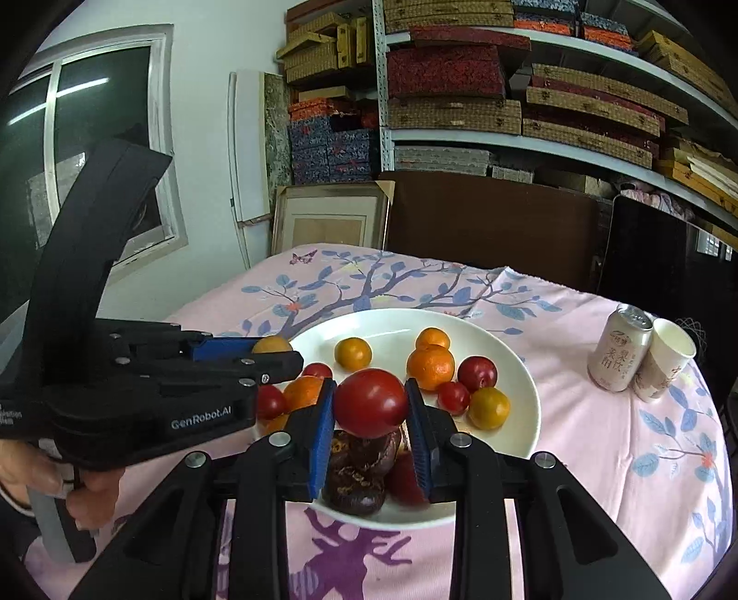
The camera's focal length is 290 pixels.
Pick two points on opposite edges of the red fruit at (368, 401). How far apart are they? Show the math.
Real span ≈ 2.9 cm
Endpoints: (360, 370), (379, 437)
Span in the image = √((379 - 360)² + (437 - 370)²) = 70 px
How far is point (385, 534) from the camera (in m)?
0.157
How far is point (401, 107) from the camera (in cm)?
91.2
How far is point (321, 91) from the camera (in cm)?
114.1
